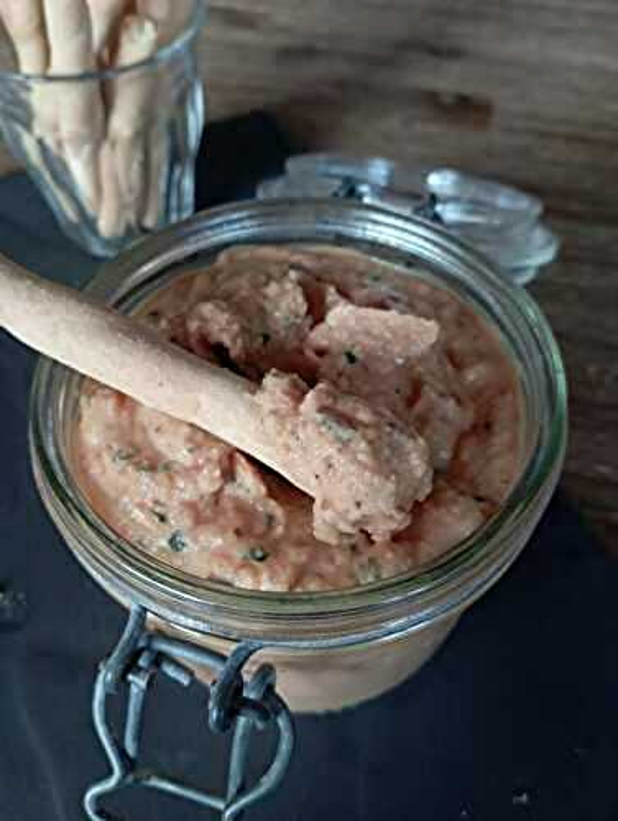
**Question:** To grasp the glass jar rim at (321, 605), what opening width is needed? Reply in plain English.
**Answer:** The estimated width of the glass jar rim at (321, 605) is 101 mm.

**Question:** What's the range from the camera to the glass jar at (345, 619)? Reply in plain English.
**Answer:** Relative to the camera, the glass jar at (345, 619) sits at a depth of 349 mm.

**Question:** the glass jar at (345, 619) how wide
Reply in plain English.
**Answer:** The estimated width of the glass jar at (345, 619) is 102 mm.

